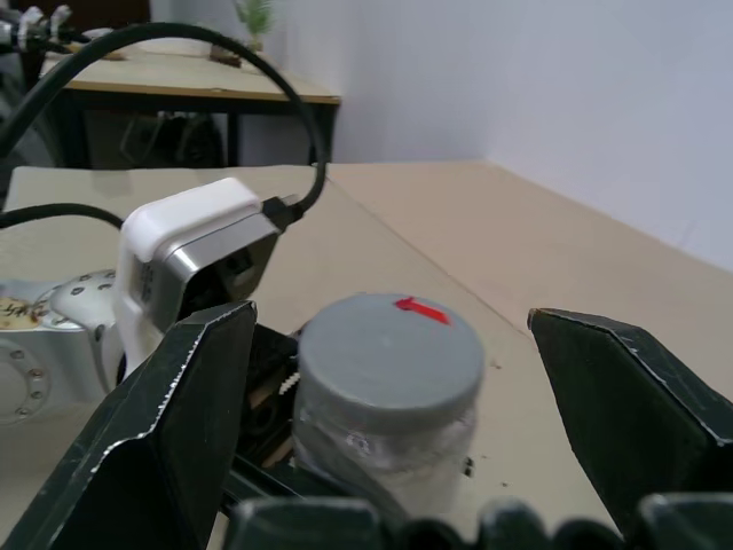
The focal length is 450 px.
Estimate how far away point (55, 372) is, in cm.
19.0
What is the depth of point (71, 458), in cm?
5.7
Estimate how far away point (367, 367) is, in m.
0.10
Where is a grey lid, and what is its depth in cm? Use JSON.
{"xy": [387, 369], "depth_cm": 10.2}
